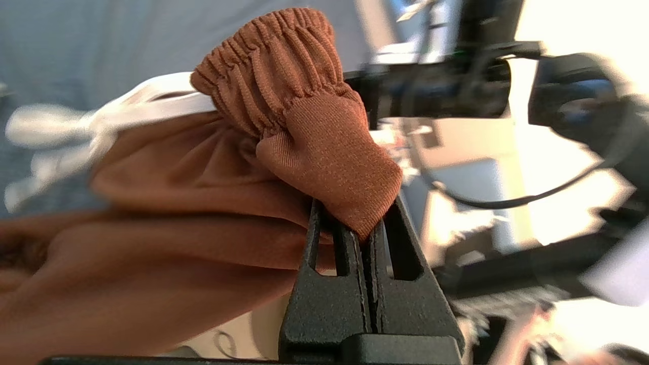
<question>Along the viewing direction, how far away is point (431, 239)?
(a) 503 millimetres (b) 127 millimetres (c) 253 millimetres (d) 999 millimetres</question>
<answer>d</answer>
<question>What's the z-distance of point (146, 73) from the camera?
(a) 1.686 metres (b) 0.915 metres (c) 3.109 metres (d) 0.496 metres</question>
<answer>d</answer>
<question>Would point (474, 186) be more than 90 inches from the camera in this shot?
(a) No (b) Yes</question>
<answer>a</answer>
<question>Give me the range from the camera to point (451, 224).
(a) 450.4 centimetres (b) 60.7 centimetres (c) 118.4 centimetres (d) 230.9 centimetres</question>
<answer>c</answer>
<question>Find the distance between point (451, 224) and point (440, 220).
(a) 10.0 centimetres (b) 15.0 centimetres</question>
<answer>a</answer>
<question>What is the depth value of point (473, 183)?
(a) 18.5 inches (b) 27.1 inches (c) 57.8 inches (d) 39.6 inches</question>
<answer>c</answer>
